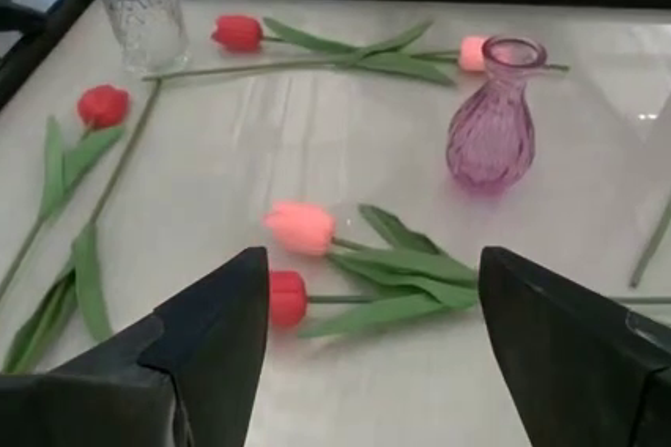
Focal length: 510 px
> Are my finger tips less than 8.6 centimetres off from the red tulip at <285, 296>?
no
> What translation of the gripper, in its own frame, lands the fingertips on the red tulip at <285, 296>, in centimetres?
left: 3 centimetres / down: 10 centimetres / forward: 15 centimetres
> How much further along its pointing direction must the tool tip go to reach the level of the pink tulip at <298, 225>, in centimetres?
19 centimetres
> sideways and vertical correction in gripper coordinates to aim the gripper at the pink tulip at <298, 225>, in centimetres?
left: 3 centimetres / down: 8 centimetres
